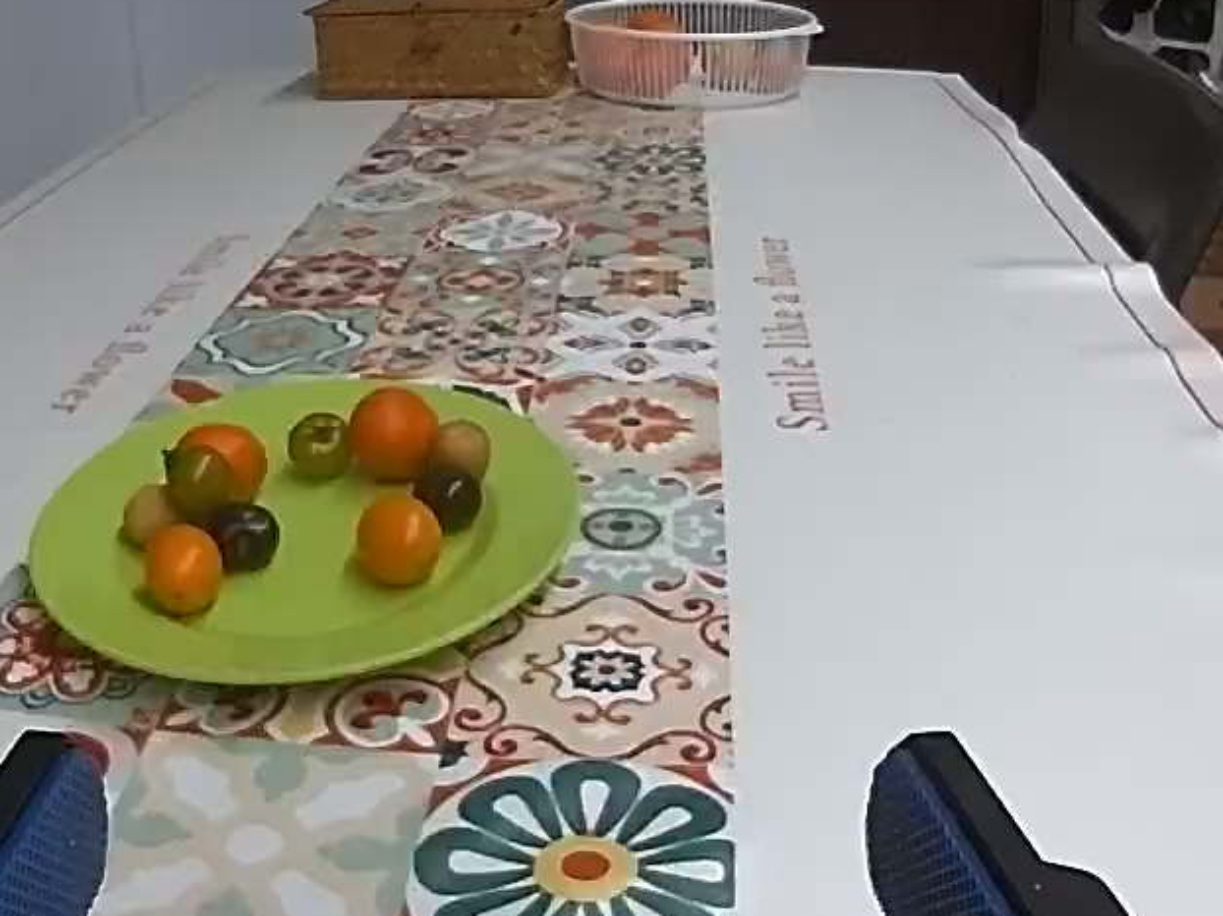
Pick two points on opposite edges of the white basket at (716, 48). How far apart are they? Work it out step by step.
True size ≈ 23.5 cm
Edge pixels: (573, 52), (809, 52)
Apparent size = 809 − 573 = 236 px
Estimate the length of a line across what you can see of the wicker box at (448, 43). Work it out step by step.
True size ≈ 25.7 cm
Edge pixels: (316, 49), (564, 39)
Apparent size = √((564 − 316)² + (49 − 39)²) = 248 px
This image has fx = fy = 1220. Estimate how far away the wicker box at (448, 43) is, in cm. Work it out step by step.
Depth = focal length × true size / apparent size = 1220 × 25.7 / 248 = 126.4 cm
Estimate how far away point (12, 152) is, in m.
1.78
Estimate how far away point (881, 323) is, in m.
0.66
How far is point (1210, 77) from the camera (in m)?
1.95
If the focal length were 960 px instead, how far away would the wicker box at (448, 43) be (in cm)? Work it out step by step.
Depth = focal length × true size / apparent size = 960 × 25.7 / 248 = 99.5 cm
